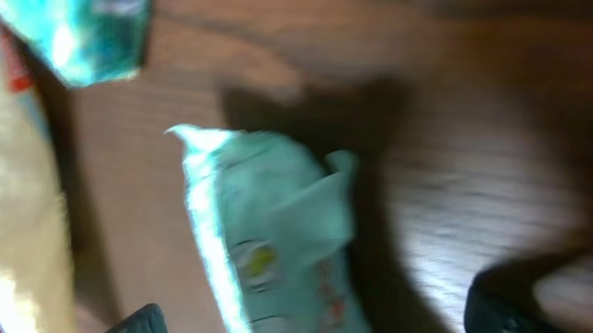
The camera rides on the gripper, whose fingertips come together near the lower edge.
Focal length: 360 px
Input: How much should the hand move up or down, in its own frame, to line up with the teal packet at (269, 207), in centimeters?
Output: up 3.2
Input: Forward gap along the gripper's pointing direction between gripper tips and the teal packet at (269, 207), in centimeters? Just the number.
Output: 0.7
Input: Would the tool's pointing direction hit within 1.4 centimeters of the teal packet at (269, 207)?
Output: no
